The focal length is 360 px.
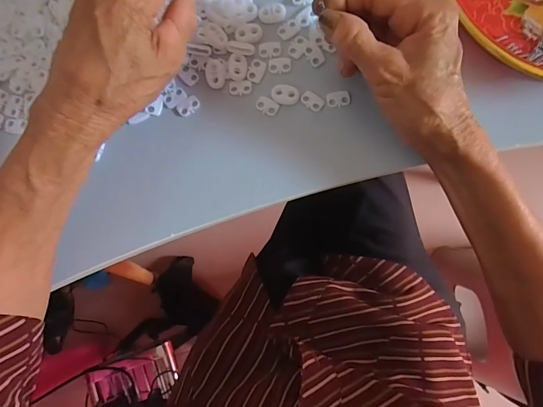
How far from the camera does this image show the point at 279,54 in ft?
0.945

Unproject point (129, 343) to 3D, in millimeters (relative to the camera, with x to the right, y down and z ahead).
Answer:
(-378, 377, 982)

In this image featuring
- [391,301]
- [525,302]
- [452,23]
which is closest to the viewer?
[452,23]

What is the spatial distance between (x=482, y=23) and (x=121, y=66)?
26.3cm

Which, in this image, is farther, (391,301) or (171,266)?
(171,266)

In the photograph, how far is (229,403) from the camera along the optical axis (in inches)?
12.85

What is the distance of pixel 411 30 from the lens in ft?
0.715

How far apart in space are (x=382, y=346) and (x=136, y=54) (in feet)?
1.099

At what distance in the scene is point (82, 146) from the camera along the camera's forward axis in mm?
220

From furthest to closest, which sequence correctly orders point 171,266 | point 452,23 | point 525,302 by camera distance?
point 171,266 > point 525,302 > point 452,23

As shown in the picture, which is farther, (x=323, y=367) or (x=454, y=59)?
(x=323, y=367)

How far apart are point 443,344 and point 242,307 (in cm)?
21.6

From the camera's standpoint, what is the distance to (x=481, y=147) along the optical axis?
0.706ft

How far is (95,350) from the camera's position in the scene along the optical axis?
37.51 inches

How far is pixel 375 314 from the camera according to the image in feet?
1.185

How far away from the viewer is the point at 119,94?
0.714 ft

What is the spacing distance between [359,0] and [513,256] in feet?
0.637

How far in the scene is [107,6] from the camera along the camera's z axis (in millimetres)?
204

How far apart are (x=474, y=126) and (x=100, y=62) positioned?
226mm

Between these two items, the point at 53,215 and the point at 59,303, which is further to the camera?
the point at 59,303

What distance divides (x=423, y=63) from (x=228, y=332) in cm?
31.4

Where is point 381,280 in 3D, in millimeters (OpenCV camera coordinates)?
(122, 85, 387)

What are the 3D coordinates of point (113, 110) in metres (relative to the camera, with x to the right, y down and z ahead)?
(-0.095, -0.057, 0.222)
